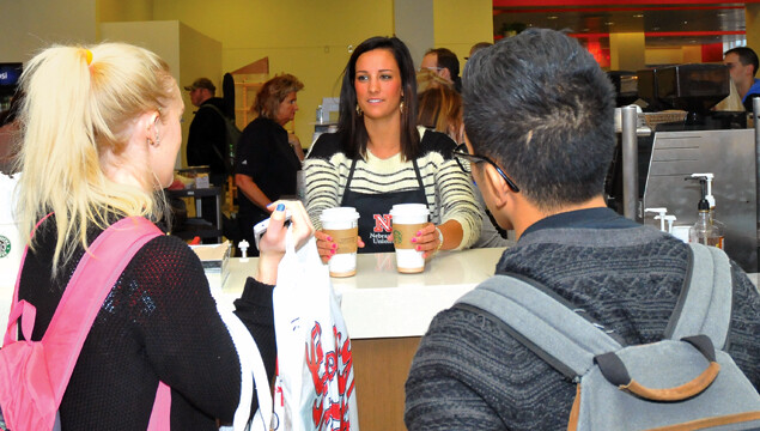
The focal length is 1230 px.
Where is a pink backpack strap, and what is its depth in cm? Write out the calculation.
Pixel: (89, 305)
Edge pixels: (58, 401), (113, 224)
Apparent size = sqrt((113 - 58)^2 + (401 - 224)^2) = 185 px
Actual size ≈ 24.0 cm
Distance from the camera = focal length * actual size / apparent size = 1230 * 24.0 / 185 = 159.6 cm
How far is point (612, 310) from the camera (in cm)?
134.9
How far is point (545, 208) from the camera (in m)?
1.430
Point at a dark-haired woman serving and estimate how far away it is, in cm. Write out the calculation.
Pixel: (389, 159)
Edge pixels: (353, 52), (425, 255)
Apparent size = sqrt((425 - 353)^2 + (255 - 52)^2) = 215 px
Actual size ≈ 48.8 cm
Distance from the camera = focal length * actual size / apparent size = 1230 * 48.8 / 215 = 279.2 cm
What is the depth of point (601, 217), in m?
1.422
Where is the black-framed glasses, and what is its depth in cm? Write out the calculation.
Pixel: (476, 158)
Edge pixels: (454, 150), (518, 187)
Apparent size = sqrt((518 - 454)^2 + (187 - 150)^2) = 74 px
Actual size ≈ 9.4 cm
Distance from the camera = focal length * actual size / apparent size = 1230 * 9.4 / 74 = 156.2 cm
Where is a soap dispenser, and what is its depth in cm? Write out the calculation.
Pixel: (712, 207)
Edge pixels: (703, 174), (722, 248)
Apparent size = sqrt((722 - 703)^2 + (248 - 174)^2) = 76 px
Actual size ≈ 16.5 cm
Distance from the camera = focal length * actual size / apparent size = 1230 * 16.5 / 76 = 267.0 cm
